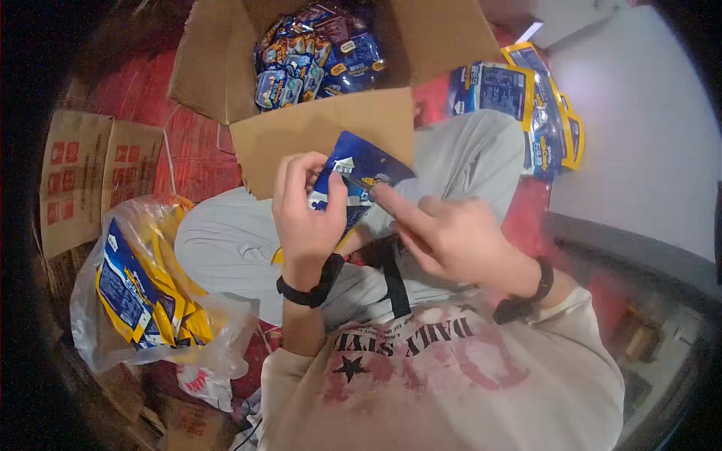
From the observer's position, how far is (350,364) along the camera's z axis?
26.6 centimetres

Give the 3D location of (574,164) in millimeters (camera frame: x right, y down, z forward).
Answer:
(577, -204, 489)

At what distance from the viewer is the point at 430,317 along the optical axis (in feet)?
1.081

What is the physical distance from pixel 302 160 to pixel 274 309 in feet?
0.876

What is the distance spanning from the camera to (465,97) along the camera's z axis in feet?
1.704

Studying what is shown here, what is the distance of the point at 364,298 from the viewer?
449 mm

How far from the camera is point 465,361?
23.6 cm

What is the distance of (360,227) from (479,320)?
0.290 m

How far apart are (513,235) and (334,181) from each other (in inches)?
26.23

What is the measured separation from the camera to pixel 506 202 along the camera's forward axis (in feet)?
1.291

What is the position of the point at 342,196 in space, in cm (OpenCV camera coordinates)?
(-4.5, -4.1, 25.5)

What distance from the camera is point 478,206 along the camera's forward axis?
0.218m

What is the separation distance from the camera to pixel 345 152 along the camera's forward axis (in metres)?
0.264

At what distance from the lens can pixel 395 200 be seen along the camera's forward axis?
0.784 feet

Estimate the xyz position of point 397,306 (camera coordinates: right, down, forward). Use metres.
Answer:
(0.029, 0.138, 0.415)
